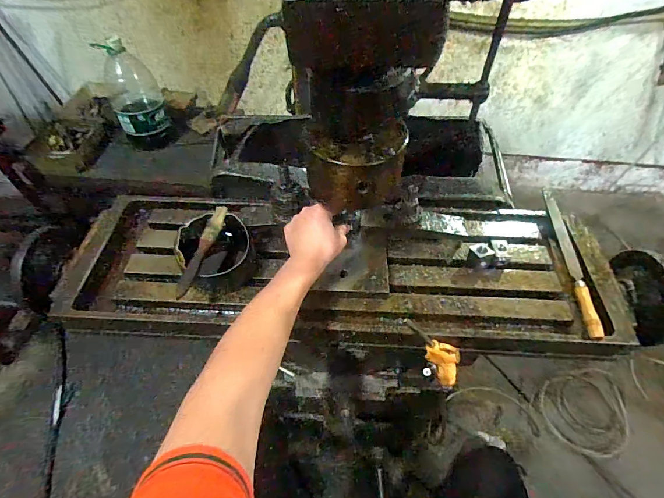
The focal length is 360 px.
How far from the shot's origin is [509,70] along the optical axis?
1550 millimetres

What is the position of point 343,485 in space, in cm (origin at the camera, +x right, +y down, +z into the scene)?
(1.8, 37.1, 57.0)

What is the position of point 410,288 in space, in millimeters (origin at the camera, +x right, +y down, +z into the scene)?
(114, 58, 532)

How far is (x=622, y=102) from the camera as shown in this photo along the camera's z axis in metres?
1.518

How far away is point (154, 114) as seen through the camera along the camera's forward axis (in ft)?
4.522

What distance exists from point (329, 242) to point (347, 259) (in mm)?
73

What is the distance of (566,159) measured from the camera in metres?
1.814

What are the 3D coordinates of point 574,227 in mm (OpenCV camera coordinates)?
(401, -35, 603)

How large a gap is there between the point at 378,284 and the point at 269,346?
0.223 metres

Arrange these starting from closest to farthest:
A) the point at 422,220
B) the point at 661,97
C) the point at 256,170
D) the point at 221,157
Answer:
1. the point at 422,220
2. the point at 256,170
3. the point at 221,157
4. the point at 661,97

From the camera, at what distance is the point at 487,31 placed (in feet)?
4.525

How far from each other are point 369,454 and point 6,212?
2.058 ft

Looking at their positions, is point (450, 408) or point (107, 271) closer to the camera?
point (107, 271)

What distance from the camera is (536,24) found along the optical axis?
1.361m

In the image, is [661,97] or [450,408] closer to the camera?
[450,408]

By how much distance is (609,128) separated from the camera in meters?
1.645

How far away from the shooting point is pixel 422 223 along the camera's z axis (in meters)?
0.553

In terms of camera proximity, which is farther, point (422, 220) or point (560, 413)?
point (560, 413)

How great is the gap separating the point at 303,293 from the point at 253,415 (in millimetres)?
161

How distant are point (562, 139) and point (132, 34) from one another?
1997mm

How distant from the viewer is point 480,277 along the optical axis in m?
0.550

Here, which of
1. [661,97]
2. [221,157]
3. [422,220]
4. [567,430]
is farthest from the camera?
[661,97]

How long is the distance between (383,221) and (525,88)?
1432 millimetres
